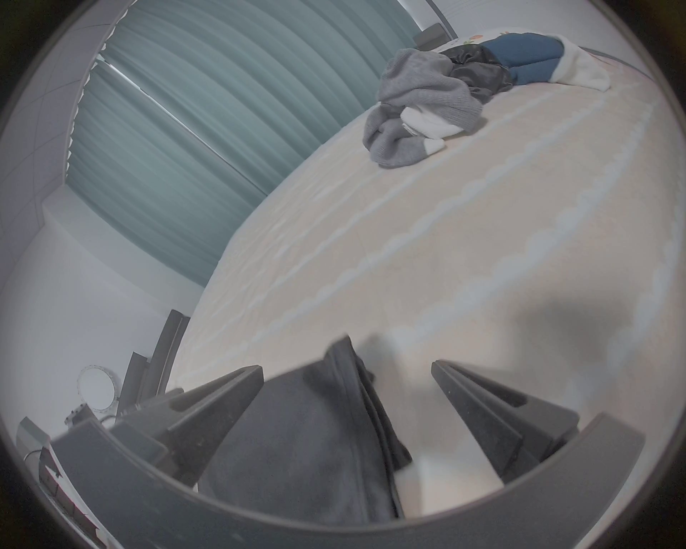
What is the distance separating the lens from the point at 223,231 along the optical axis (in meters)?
1.60

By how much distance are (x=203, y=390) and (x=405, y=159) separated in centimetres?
28.3

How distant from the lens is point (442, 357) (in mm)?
90

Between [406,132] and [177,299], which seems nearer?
[406,132]

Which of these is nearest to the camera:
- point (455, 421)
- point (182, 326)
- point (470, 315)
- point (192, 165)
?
point (455, 421)

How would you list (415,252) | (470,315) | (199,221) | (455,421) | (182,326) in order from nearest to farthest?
(455,421) → (470,315) → (415,252) → (199,221) → (182,326)

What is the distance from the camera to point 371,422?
89mm

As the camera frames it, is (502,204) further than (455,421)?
Yes

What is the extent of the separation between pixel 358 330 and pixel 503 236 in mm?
121

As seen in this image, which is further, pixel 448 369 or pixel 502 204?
pixel 502 204

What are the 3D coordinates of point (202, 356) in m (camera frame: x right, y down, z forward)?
(-0.342, 0.196, 0.363)

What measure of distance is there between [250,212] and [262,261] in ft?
4.61

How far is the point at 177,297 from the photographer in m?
1.78

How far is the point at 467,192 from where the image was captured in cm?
13.2

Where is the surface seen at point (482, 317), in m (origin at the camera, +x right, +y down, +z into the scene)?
(0.077, 0.023, 0.086)

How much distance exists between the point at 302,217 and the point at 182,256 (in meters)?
2.26

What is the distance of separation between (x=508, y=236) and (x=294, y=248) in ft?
0.90

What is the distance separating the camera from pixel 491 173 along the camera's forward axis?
0.402 ft

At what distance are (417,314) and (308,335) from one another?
10.2 cm

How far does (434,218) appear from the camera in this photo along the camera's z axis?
0.468 ft

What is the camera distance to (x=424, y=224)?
14.7 cm

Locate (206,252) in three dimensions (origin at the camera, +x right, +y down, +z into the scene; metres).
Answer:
(-1.502, -0.259, 1.752)

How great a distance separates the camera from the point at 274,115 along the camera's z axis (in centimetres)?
97.5
